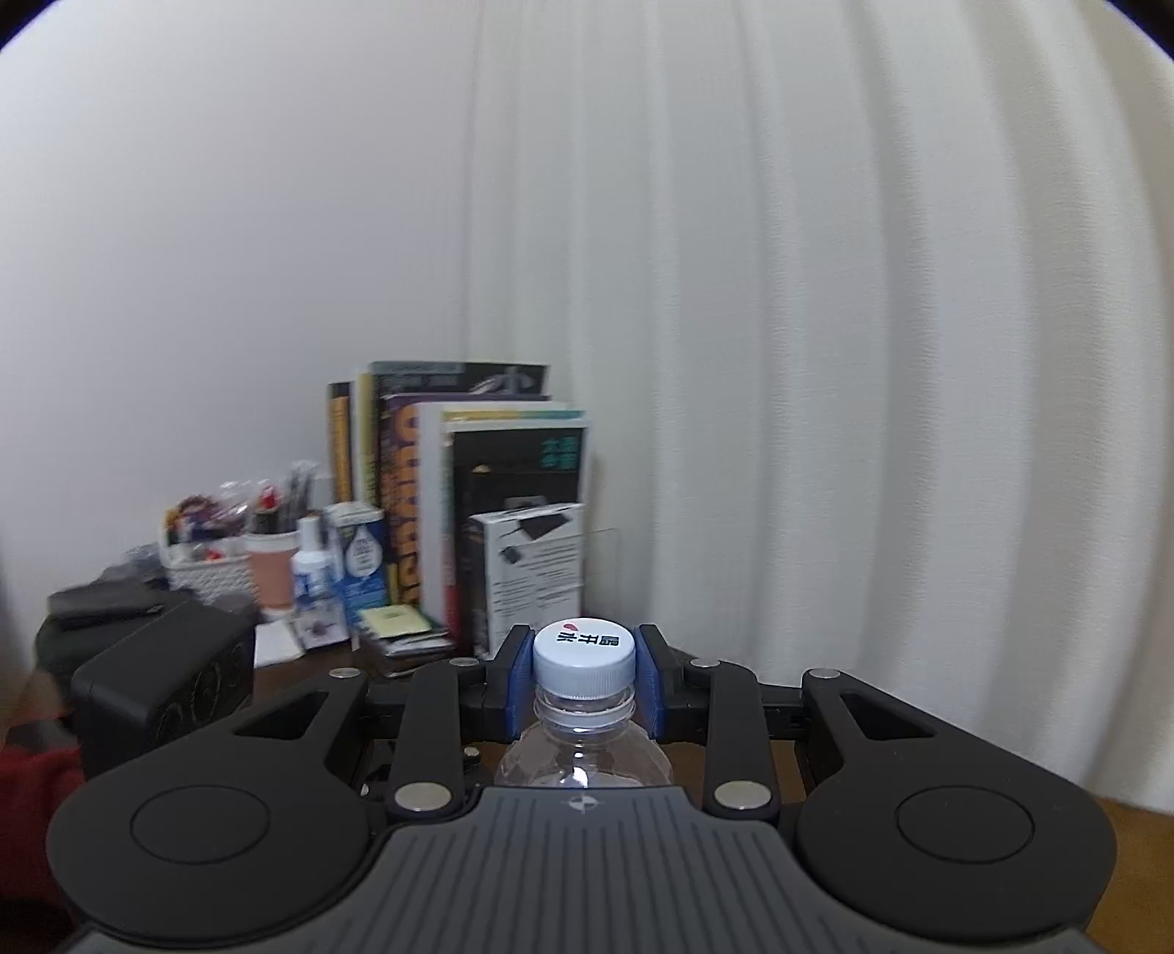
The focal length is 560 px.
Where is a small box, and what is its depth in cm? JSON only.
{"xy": [523, 555], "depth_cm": 49.3}
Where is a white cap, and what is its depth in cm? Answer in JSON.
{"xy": [580, 657], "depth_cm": 11.6}
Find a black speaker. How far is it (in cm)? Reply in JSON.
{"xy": [181, 671], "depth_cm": 13.2}
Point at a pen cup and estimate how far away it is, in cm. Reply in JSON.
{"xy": [271, 551], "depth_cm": 55.9}
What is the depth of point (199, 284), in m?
0.619
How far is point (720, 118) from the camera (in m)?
0.474
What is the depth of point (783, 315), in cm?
45.2
